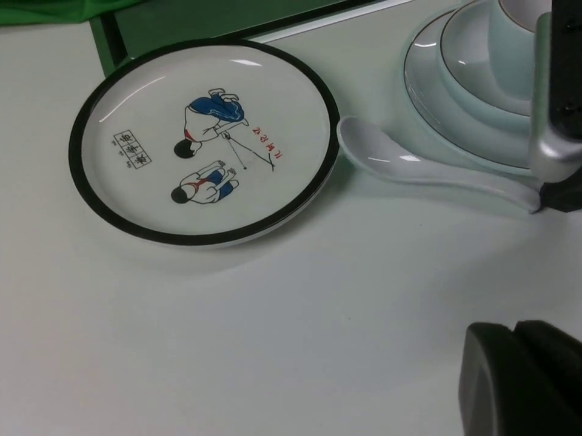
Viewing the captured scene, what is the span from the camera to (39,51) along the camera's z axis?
17.56 inches

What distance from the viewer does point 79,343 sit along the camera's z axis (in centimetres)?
31.7

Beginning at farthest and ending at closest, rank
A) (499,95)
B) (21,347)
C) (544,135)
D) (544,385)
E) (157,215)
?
1. (499,95)
2. (157,215)
3. (21,347)
4. (544,135)
5. (544,385)

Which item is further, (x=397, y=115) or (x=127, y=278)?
(x=397, y=115)

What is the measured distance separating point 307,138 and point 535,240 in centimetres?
16.3

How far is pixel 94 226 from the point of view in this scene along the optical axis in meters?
0.358

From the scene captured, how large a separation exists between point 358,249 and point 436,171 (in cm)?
7.9

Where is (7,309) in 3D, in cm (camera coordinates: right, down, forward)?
(-16.9, 5.5, 32.9)

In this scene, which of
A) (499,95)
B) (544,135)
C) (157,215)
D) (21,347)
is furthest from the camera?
(499,95)

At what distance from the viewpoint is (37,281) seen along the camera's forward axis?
13.33 inches

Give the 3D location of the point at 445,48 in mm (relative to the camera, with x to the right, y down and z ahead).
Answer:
(110, -120, 390)

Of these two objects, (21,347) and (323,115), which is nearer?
(21,347)

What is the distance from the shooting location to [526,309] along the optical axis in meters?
0.325

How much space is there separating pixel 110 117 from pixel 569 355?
0.356 m

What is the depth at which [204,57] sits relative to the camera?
1.353 feet

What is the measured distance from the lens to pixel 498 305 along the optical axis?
326mm

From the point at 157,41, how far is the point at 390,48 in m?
0.186

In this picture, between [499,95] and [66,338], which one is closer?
[66,338]

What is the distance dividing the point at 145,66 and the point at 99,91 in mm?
38

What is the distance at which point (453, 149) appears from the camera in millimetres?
368

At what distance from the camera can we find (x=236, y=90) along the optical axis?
0.407 meters

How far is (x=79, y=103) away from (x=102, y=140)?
55mm

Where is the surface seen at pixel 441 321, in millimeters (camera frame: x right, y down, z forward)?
(88, 61, 321)
